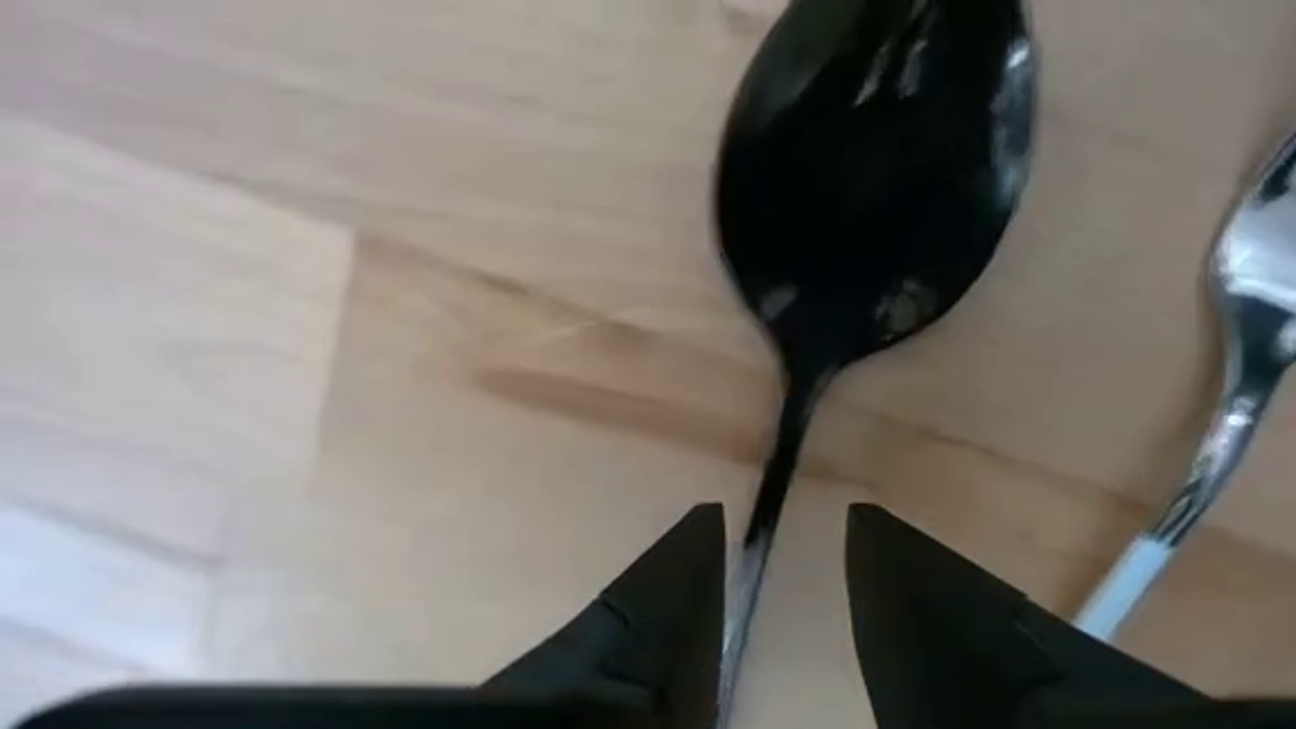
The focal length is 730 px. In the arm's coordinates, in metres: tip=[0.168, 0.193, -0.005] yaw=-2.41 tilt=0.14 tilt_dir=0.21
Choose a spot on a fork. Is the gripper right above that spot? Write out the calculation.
Fork: pixel (1288, 249)
Spot straight below the gripper: (790, 523)
Gap right in the picture ~ 0.064 m
Gap up in the picture ~ 0.041 m
Picture right, in the arm's axes = (cos(yaw), sin(yaw)) = (cos(-2.41), sin(-2.41)) = (-0.744, -0.668)
Picture up, in the arm's axes = (-sin(yaw), cos(yaw)) = (0.668, -0.744)
Move = gap right * picture right + gap up * picture up = 0.064 * (-0.744, -0.668) + 0.041 * (0.668, -0.744) = (-0.020, -0.073) m
New position = tip + move = (0.168, 0.193) + (-0.020, -0.073) = (0.148, 0.120) m
Length of the move = sqrt((-0.020)**2 + (-0.073)**2) = 0.076 m
Lined up (within 0.02 m)? 0.076 >= 0.02, so no
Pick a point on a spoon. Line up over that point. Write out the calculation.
Spoon: pixel (877, 170)
Spot straight below the gripper: (790, 523)
Gap right in the picture ~ 0.009 m
Gap up in the picture ~ 0.051 m
Picture right, in the arm's axes = (cos(yaw), sin(yaw)) = (cos(-2.41), sin(-2.41)) = (-0.744, -0.668)
Picture up, in the arm's axes = (-sin(yaw), cos(yaw)) = (0.668, -0.744)
Move = gap right * picture right + gap up * picture up = 0.009 * (-0.744, -0.668) + 0.051 * (0.668, -0.744) = (0.027, -0.044) m
New position = tip + move = (0.168, 0.193) + (0.027, -0.044) = (0.195, 0.149) m
Length of the move = sqrt(0.027**2 + (-0.044)**2) = 0.052 m
Already lined up (within 0.02 m)? 0.052 >= 0.02, so no
